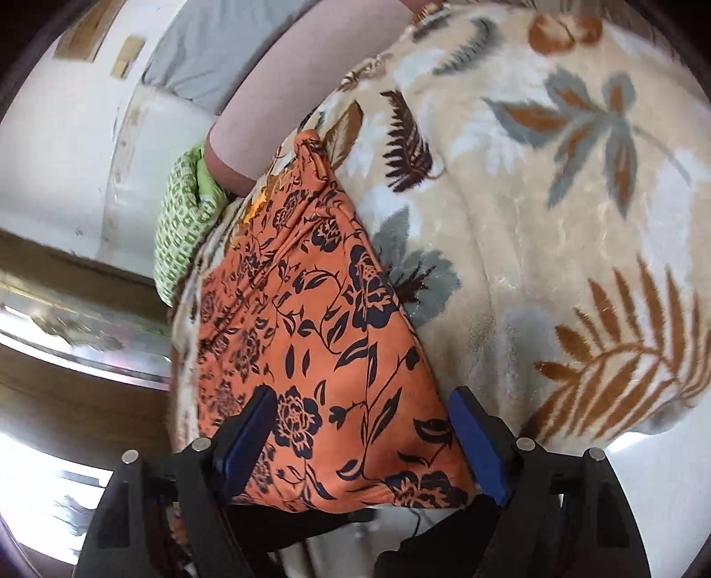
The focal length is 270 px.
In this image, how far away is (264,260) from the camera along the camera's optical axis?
360mm

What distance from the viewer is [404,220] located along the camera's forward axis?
207mm

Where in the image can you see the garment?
(320,337)

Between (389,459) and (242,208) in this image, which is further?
(242,208)

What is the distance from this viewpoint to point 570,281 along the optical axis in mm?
114

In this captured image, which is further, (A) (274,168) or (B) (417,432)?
(A) (274,168)

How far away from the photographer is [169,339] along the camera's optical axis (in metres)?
1.119

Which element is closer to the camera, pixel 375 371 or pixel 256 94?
pixel 375 371

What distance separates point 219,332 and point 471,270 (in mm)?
423

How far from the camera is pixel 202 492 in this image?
0.163 ft

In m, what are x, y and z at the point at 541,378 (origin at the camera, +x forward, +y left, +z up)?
(0.119, -0.097, -0.035)

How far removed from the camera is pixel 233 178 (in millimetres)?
637

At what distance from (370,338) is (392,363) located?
28 millimetres

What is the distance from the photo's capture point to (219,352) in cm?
41.5

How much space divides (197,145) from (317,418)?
3.331 feet

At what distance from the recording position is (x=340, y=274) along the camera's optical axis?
0.237 metres

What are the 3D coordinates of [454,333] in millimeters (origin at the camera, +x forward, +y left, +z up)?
(157, -57, -13)

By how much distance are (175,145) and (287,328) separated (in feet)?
3.182
